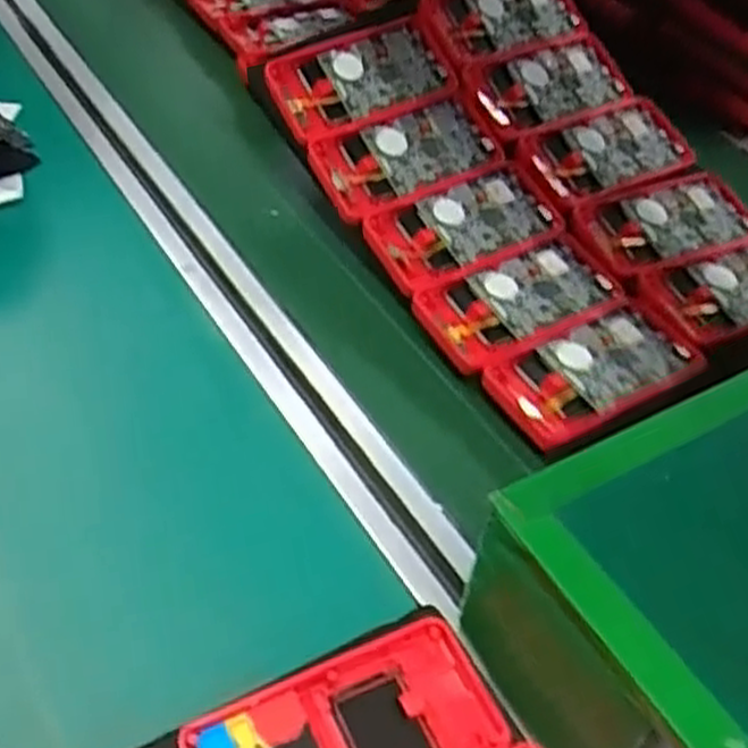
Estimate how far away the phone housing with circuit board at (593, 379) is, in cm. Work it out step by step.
Edge pixels: (508, 418), (672, 329)
True size ~ 10.7 cm
Size in the image = sqrt((672 - 508)**2 + (418 - 329)**2) = 187 px
Focal length ~ 900 px
Distance = focal length * true size / size in the image = 900 * 10.7 / 187 = 51.5 cm
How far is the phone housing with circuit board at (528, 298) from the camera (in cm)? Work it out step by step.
Edge pixels: (434, 343), (589, 256)
True size ~ 10.7 cm
Size in the image = sqrt((589 - 434)**2 + (343 - 256)**2) = 178 px
Distance = focal length * true size / size in the image = 900 * 10.7 / 178 = 54.1 cm
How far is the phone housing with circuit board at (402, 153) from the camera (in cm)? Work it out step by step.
Edge pixels: (323, 191), (472, 121)
True size ~ 10.8 cm
Size in the image = sqrt((472 - 323)**2 + (191 - 121)**2) = 165 px
Distance = focal length * true size / size in the image = 900 * 10.8 / 165 = 58.9 cm
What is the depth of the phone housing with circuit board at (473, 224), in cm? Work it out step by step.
Edge pixels: (378, 263), (533, 191)
True size ~ 10.8 cm
Size in the image = sqrt((533 - 378)**2 + (263 - 191)**2) = 171 px
Distance = focal length * true size / size in the image = 900 * 10.8 / 171 = 56.8 cm
